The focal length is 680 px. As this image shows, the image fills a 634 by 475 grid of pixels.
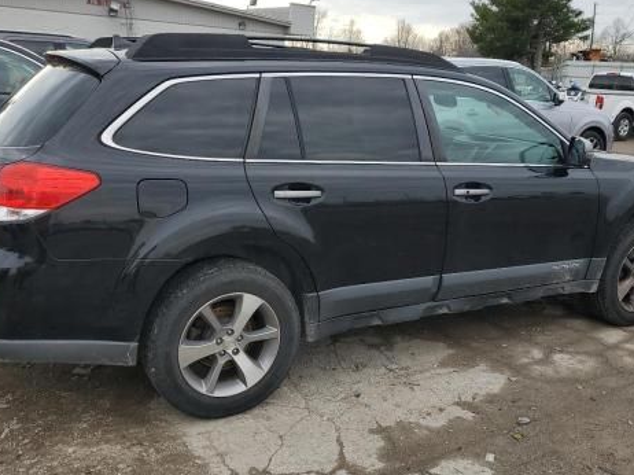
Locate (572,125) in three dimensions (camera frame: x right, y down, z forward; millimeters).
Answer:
(4412, -1927, 11552)

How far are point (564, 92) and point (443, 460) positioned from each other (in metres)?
16.2

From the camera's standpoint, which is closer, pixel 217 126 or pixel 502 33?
pixel 217 126

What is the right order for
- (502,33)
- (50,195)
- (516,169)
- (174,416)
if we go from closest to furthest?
(50,195), (174,416), (516,169), (502,33)

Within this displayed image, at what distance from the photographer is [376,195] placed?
3.51m

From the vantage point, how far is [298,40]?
3905 mm

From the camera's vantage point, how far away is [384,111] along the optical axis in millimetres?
3673

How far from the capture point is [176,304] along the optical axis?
3.08m

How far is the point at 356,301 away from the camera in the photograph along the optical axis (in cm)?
361

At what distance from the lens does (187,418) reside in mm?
3345

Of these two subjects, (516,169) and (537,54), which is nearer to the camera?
(516,169)

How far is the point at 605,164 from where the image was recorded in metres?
4.44

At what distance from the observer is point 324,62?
3582 mm

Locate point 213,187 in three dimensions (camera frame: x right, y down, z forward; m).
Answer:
(-0.47, -0.23, 3.11)

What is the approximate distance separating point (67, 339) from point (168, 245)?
23.6 inches

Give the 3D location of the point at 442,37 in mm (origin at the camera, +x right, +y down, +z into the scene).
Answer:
(14421, -22915, 77227)

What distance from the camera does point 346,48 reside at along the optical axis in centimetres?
394

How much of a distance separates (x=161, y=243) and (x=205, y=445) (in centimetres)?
95

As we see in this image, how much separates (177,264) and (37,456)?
40.8 inches

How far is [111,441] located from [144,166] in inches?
50.0

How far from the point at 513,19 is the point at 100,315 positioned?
44.1m

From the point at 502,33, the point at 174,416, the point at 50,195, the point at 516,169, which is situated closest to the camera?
the point at 50,195

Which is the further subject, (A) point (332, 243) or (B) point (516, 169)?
(B) point (516, 169)
